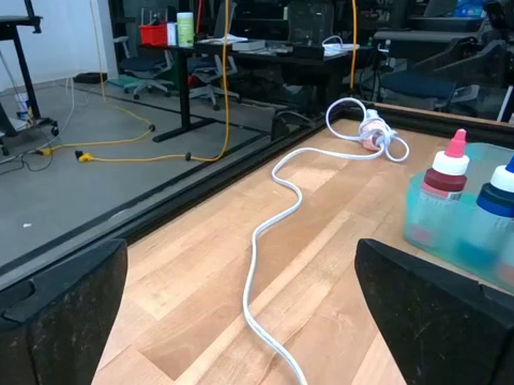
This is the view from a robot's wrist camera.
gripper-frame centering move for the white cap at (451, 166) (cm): right: 21, down: 3
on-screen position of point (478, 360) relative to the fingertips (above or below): below
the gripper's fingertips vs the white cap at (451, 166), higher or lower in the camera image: lower
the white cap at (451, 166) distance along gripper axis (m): 0.21
